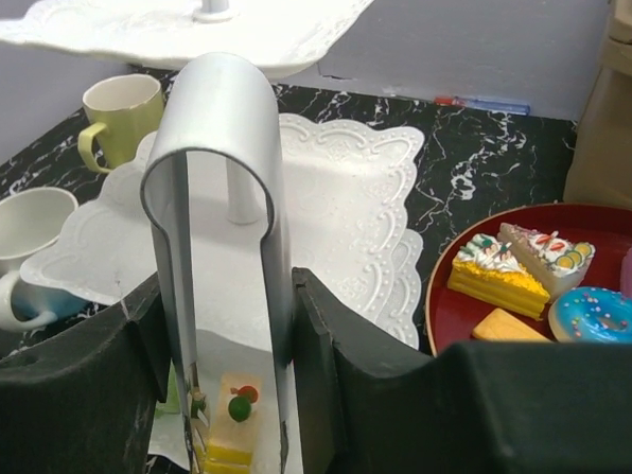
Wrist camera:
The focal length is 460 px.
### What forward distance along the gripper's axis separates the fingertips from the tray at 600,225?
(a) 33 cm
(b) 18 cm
b

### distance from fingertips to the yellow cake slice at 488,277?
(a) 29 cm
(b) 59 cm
a

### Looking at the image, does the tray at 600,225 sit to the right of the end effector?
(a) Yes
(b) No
a

